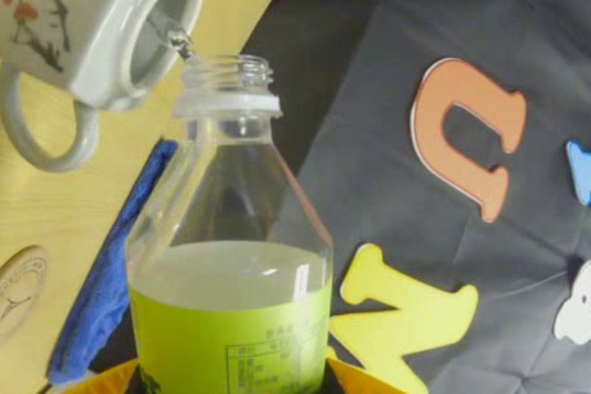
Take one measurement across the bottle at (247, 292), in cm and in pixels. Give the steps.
True size ≈ 5.2 cm
Edges: (130, 300), (328, 288)
Size in pixels = √((328 - 130)² + (300 - 288)²) = 198 px
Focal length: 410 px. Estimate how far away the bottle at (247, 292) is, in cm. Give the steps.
Depth = focal length × true size / size in pixels = 410 × 5.2 / 198 = 10.8 cm
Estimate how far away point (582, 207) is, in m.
0.807
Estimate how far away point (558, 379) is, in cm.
74.9
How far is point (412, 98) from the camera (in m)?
0.740
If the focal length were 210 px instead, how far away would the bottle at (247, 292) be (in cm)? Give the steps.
Depth = focal length × true size / size in pixels = 210 × 5.2 / 198 = 5.5 cm
